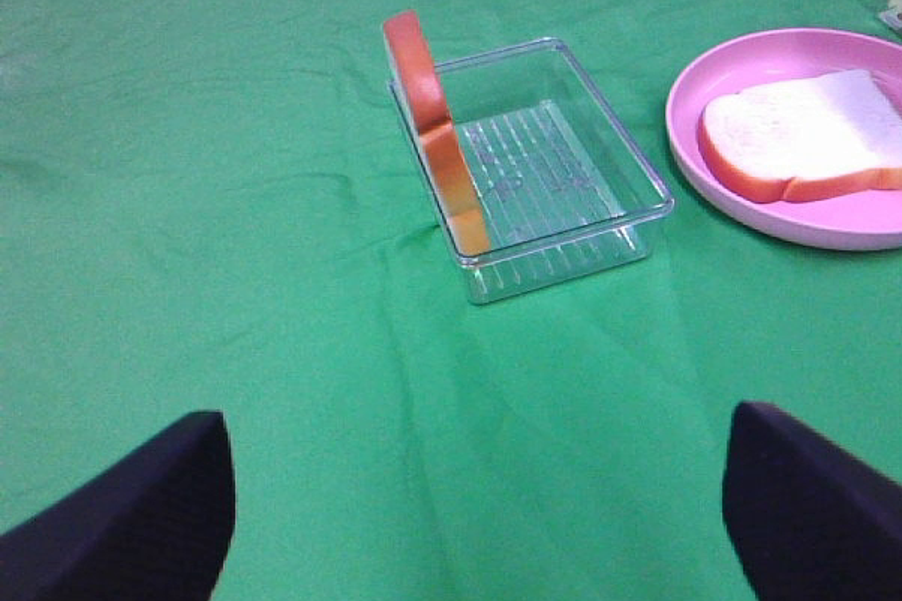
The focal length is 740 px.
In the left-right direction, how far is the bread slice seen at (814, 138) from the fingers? With respect to the gripper tips, the lateral displacement of the bread slice seen at (814, 138) is 22.9 cm right.
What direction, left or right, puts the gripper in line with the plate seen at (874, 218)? From the hand's current position, the plate seen at (874, 218) is to the right.
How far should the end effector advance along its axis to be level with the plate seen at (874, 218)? The plate seen at (874, 218) lies ahead of the gripper tips, along the gripper axis, by 34.2 cm.
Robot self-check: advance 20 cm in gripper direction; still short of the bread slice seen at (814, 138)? yes
